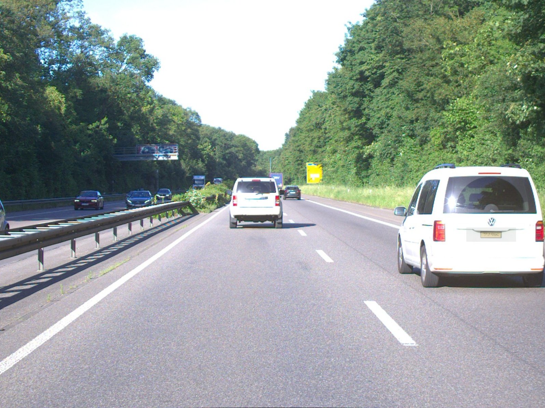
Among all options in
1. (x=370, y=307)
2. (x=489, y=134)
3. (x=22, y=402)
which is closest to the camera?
(x=22, y=402)

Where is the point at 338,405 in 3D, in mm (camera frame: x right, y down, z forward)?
(468, 1423, 8300)

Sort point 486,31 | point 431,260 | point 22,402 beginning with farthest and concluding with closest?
1. point 486,31
2. point 431,260
3. point 22,402

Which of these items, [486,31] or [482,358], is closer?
[482,358]

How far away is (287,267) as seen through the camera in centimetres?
2141

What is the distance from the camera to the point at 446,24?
79.3 m

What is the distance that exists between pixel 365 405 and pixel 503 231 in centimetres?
784

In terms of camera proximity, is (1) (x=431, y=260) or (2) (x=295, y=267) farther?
(2) (x=295, y=267)

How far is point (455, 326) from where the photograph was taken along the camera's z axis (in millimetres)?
12707

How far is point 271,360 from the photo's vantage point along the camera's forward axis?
10.2 meters

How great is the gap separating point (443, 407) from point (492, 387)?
2.93 ft

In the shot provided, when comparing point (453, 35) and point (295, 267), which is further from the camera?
point (453, 35)

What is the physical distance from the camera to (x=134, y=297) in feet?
51.5

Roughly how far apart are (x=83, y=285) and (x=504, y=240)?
636 centimetres

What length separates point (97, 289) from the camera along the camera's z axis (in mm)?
16768

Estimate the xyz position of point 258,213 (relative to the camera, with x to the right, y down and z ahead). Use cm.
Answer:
(-47, 32, 3861)

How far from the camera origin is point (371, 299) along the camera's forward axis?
51.6 feet

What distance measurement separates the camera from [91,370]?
9659mm

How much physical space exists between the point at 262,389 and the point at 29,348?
2923mm

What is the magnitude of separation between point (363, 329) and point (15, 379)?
14.8 feet

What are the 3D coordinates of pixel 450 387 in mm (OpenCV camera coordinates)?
(1365, 1405, 8972)

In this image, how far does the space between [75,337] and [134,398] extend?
3306 millimetres

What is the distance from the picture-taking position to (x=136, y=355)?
10.6 metres
